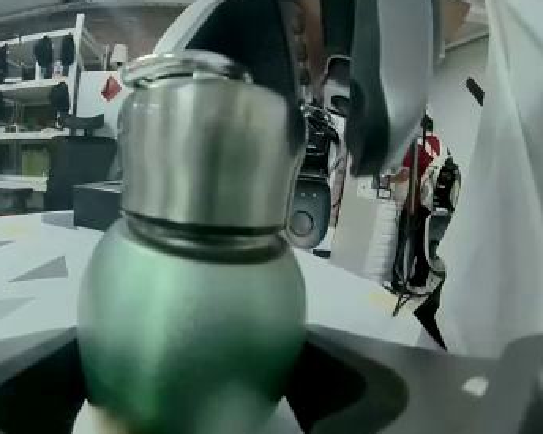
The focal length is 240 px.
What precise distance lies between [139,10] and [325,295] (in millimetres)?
3098

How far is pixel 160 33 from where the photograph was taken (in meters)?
1.926

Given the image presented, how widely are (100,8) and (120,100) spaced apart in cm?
158.7

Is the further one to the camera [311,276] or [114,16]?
[114,16]

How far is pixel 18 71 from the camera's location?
1034 millimetres

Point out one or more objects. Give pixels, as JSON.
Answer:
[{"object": "steel lid", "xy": [207, 145]}, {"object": "travel cup", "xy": [190, 333]}]

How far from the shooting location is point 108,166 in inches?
54.87

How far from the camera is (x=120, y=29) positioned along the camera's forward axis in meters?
1.766

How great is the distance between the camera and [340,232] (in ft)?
9.439

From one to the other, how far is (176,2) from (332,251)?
3280 millimetres

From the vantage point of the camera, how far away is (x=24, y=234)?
22.4 centimetres

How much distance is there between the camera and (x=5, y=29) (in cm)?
115.0

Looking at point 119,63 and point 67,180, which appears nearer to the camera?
point 67,180

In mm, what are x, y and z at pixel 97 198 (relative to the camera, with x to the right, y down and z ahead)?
(-265, -30, 299)

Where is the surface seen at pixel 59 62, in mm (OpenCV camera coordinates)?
(-1590, -1303, 1175)

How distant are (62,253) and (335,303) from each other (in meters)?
0.325

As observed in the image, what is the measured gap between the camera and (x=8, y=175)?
1.340 metres

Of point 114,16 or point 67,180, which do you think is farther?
point 114,16
